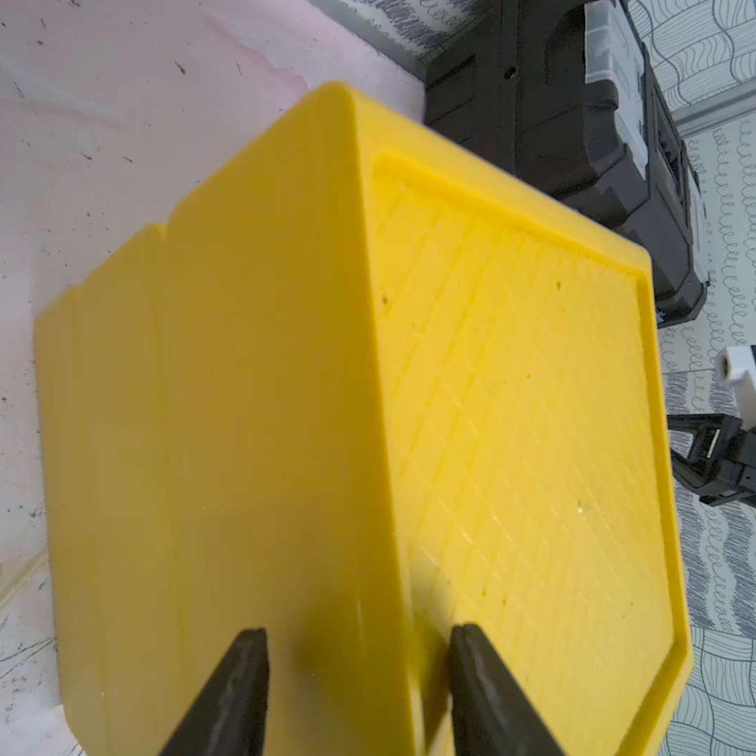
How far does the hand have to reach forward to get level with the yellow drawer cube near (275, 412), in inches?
Close to 0.7 inches.
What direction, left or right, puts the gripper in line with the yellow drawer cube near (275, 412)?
Left!
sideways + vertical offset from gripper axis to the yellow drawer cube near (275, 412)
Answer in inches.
The gripper should go 0.7 inches to the left and 1.7 inches up.
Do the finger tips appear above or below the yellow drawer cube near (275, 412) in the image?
In the image, the finger tips are below the yellow drawer cube near (275, 412).
